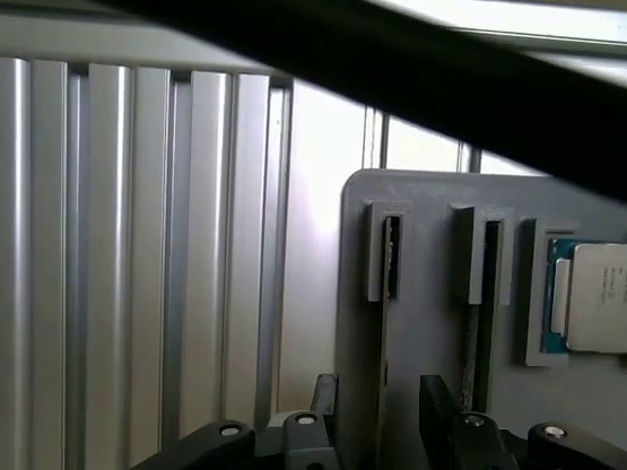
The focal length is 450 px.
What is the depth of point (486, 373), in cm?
16.0
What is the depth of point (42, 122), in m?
0.178
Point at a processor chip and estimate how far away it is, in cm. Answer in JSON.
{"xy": [609, 288], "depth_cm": 17.0}
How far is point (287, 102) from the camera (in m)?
0.185
